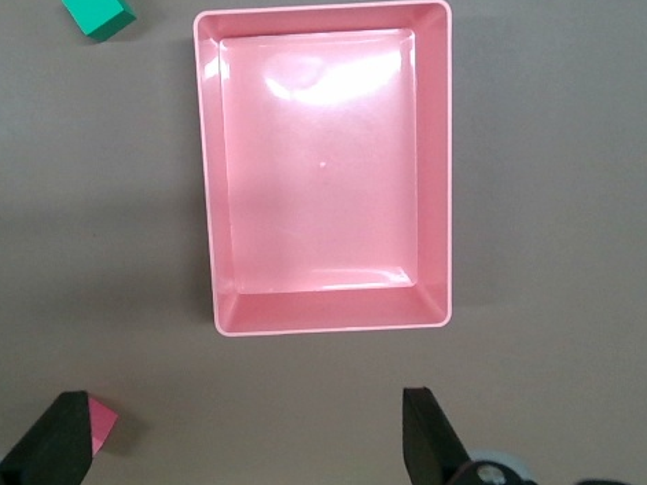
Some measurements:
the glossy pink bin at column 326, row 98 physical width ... 24.7 centimeters
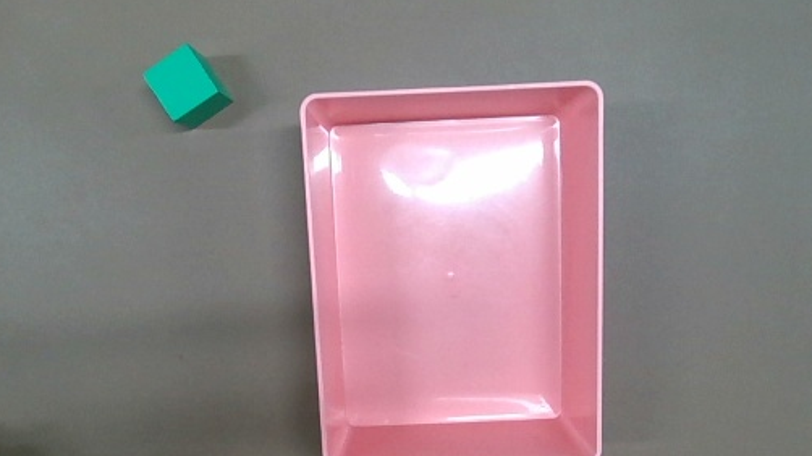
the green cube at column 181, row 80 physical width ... 5.4 centimeters
